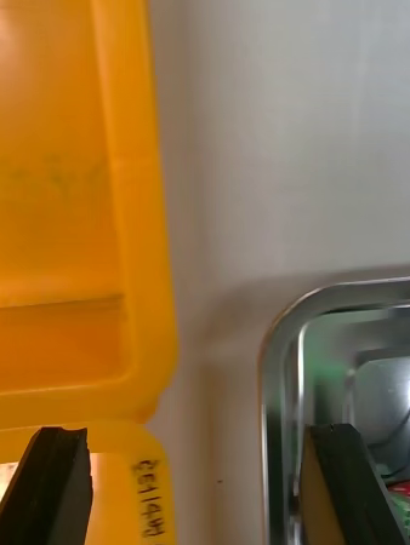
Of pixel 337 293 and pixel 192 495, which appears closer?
pixel 337 293

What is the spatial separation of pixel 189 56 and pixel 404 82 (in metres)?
0.10

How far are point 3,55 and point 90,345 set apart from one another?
0.13m

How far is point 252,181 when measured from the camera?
223 mm

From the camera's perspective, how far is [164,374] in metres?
0.17

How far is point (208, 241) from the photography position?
0.758ft

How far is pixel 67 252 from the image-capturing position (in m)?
0.22

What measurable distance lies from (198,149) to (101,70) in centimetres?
8.3

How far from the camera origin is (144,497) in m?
0.19

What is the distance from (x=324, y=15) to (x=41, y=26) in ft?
0.40

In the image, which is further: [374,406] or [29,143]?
[374,406]

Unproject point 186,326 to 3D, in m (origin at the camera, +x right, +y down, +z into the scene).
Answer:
(-0.009, 0.027, 0.245)

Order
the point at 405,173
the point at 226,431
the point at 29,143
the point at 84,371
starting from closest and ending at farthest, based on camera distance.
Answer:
1. the point at 84,371
2. the point at 29,143
3. the point at 405,173
4. the point at 226,431

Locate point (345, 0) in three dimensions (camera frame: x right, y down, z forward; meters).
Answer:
(0.062, -0.121, 0.198)

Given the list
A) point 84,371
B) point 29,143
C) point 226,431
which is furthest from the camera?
point 226,431

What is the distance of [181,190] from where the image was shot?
22.1 centimetres

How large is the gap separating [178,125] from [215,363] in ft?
0.40

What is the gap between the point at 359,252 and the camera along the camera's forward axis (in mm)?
240

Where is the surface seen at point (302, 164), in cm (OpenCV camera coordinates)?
(4.6, -5.2, 22.2)

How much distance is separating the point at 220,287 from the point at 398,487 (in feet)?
0.53

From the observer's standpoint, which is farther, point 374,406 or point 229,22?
point 374,406

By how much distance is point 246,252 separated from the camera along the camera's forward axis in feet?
0.77

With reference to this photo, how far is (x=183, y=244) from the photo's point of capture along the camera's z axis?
230mm
